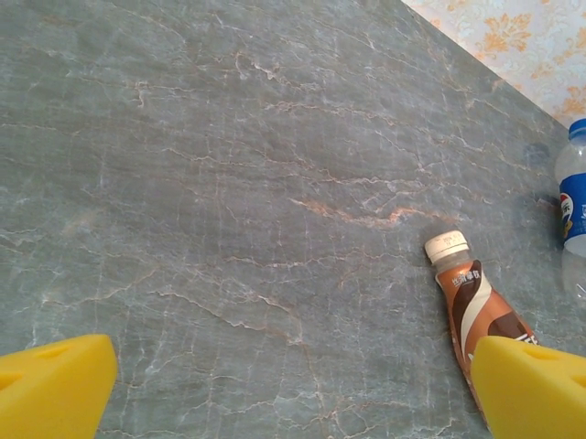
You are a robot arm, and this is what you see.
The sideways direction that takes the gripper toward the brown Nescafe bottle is right.
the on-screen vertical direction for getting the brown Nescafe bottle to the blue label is up
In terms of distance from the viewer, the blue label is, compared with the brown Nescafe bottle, farther.
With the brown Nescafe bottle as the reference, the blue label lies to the right in the picture.
